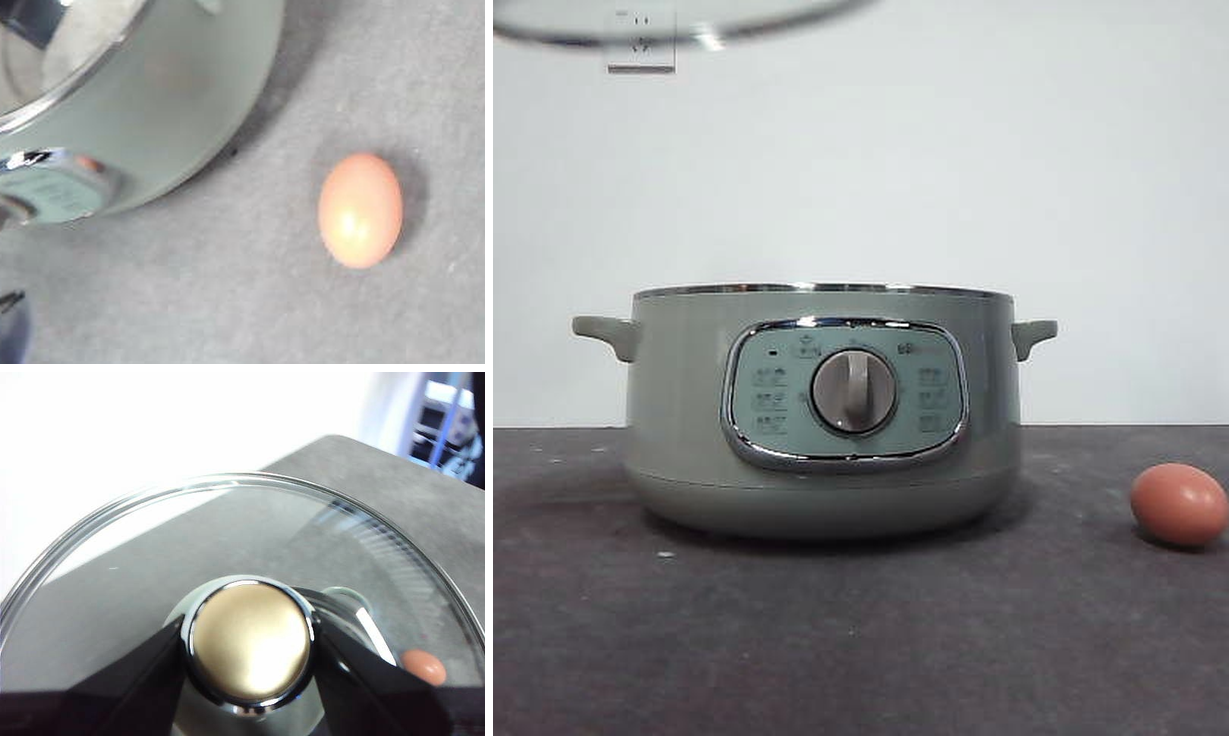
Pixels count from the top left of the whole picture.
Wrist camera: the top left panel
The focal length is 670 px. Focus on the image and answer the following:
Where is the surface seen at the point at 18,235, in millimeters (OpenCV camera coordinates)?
(-148, 36, 453)

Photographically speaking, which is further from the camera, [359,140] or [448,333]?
[359,140]

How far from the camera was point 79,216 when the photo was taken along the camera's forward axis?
1.163 feet

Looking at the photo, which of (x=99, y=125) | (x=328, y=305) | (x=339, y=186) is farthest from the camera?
(x=328, y=305)

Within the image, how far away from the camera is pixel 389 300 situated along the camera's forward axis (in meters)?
0.345

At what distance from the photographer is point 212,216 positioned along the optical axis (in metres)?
0.401

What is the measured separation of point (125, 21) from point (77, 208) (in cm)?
10.8

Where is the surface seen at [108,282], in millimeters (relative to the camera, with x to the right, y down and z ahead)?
(-82, 62, 415)

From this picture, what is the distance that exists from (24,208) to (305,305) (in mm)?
155

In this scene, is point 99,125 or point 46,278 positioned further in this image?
point 46,278

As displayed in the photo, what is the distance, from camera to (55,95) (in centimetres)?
29.1

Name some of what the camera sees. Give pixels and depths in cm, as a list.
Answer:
- egg (360, 210): 32.7 cm

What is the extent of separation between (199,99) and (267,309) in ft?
0.400

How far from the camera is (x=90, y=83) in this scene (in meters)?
0.292

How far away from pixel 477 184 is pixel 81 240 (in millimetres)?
244

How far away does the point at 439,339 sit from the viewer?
1.080 feet

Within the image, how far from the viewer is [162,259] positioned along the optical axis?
15.95 inches

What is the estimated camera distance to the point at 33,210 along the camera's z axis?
348mm
